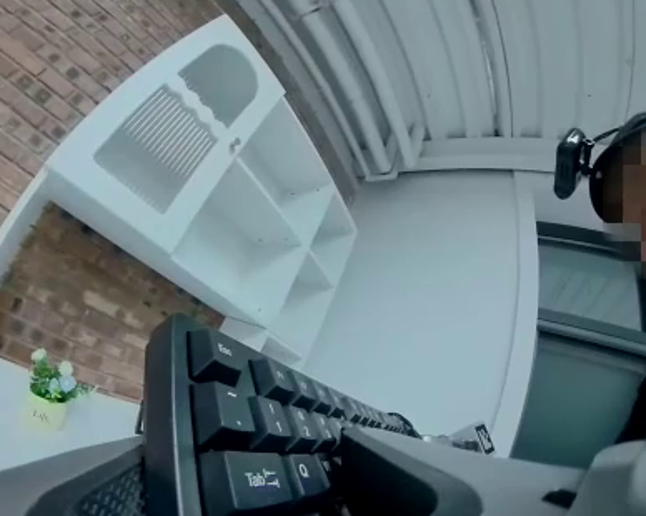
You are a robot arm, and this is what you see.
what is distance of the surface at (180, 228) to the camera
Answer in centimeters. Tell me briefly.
It's roughly 43.7 cm from the lens.
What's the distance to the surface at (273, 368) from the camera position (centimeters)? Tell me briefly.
About 10.3 cm from the camera.
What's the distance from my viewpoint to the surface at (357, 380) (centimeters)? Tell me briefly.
About 107.0 cm.
